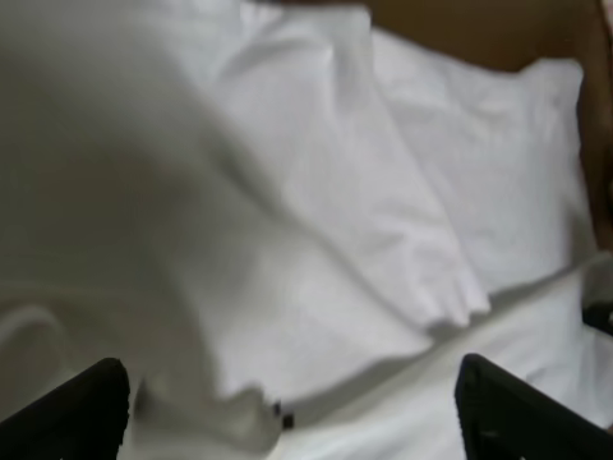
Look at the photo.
depth of point (510, 390): 8 cm
point (377, 28) distance from viewpoint: 24 cm
measured depth of point (166, 312): 15 cm
point (332, 142) depth (from camera): 21 cm
point (253, 138) depth (from camera): 18 cm
